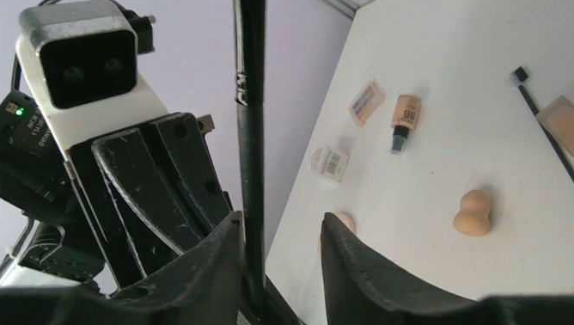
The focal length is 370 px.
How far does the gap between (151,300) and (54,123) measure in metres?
0.142

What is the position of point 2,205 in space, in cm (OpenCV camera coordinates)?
(-54.6, 8.2, 70.0)

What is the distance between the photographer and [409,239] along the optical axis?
1.691 feet

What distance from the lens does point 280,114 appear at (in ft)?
3.025

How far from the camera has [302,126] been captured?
37.42 inches

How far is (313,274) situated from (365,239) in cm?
14.1

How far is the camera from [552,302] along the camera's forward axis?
0.033m

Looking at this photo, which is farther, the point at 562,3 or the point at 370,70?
the point at 370,70

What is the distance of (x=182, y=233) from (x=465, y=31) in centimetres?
57.1

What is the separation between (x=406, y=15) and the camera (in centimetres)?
73.6

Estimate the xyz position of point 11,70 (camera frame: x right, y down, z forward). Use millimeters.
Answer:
(-516, -173, 693)

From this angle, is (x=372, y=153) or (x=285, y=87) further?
(x=285, y=87)

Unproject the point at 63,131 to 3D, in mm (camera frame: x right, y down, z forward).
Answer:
(-104, -14, 172)

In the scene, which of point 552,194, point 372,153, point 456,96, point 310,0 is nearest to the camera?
point 552,194

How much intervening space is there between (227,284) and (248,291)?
55mm

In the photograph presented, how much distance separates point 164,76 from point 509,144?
0.662m

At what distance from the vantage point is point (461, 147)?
49.8 cm

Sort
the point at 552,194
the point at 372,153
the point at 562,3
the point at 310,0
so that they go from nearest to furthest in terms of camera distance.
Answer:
the point at 552,194 < the point at 562,3 < the point at 372,153 < the point at 310,0

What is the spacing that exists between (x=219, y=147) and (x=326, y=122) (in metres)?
0.253

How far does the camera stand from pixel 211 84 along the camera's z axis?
846mm

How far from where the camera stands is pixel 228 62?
0.858m

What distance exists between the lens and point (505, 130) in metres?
0.450

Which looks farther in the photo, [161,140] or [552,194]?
[552,194]
